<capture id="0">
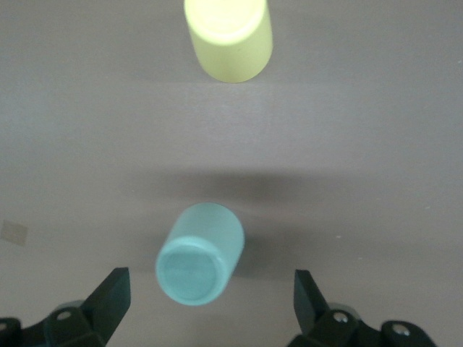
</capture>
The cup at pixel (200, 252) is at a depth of 8.2 in.
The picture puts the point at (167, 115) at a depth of 11.1 in.
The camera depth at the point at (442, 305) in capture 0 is 11.2 in.
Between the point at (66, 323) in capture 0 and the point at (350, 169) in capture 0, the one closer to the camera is the point at (66, 323) in capture 0.
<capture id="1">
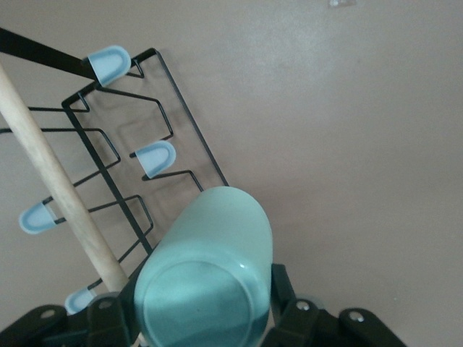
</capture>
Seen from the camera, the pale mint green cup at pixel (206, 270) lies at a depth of 4.4 in.
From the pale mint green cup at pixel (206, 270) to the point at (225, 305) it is 0.6 in.
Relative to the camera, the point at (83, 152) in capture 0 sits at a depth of 11.5 in.
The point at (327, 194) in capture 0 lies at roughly 11.0 in from the camera.
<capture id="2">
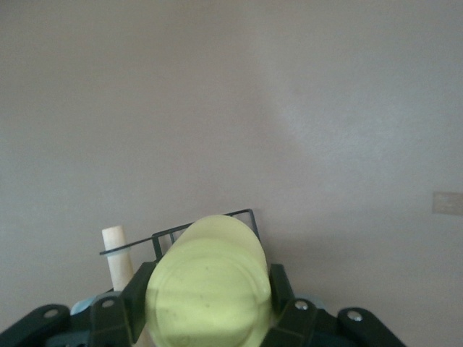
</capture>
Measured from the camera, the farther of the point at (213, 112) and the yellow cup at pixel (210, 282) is the point at (213, 112).
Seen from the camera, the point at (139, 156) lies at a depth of 14.7 in.
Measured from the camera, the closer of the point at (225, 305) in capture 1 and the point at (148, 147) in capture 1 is the point at (225, 305) in capture 1.
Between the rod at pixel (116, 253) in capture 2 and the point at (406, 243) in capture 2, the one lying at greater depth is the point at (406, 243) in capture 2.
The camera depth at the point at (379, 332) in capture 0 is 4.0 in.
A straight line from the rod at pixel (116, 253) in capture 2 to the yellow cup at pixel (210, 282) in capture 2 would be 3.2 in long.
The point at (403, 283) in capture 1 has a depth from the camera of 13.6 in.
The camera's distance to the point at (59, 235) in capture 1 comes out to 14.5 in.
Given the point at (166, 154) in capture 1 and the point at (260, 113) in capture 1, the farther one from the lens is the point at (260, 113) in capture 1.
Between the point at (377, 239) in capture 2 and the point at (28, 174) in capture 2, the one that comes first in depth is the point at (377, 239) in capture 2.
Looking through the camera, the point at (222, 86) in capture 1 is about 12.6 in away.
